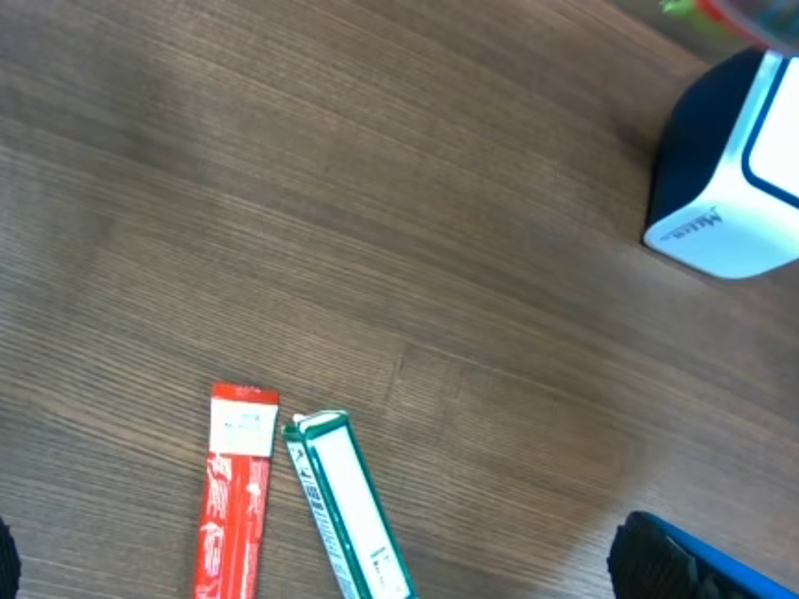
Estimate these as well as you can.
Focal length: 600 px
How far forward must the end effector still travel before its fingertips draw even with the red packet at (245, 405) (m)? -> About 0.174 meters along the axis.
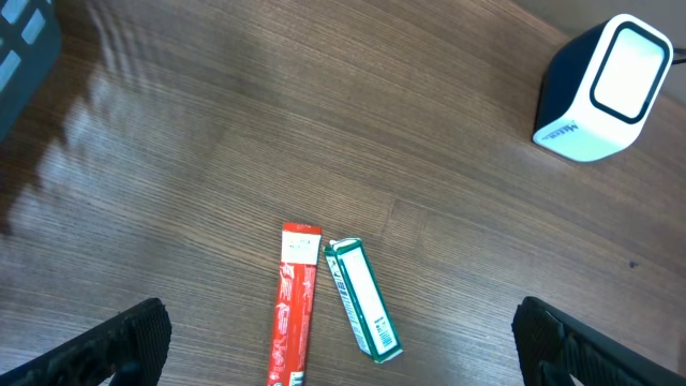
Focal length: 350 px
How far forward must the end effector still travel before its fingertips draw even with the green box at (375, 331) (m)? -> About 0.123 meters along the axis.
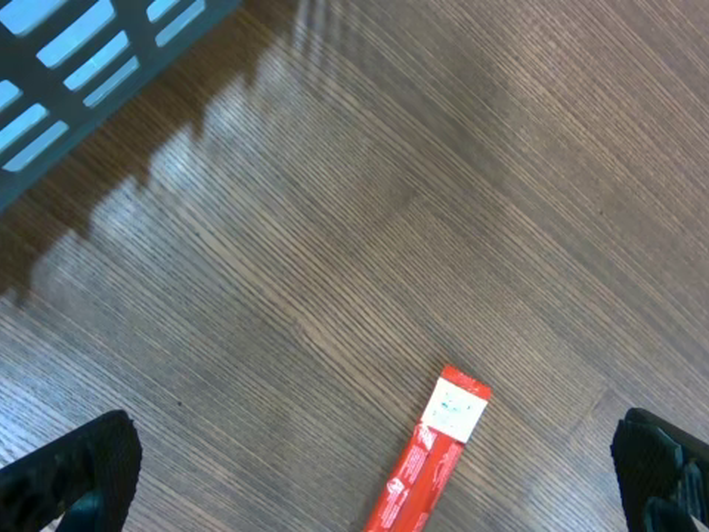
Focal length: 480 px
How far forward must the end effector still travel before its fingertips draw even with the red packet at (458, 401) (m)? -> About 0.127 meters along the axis.
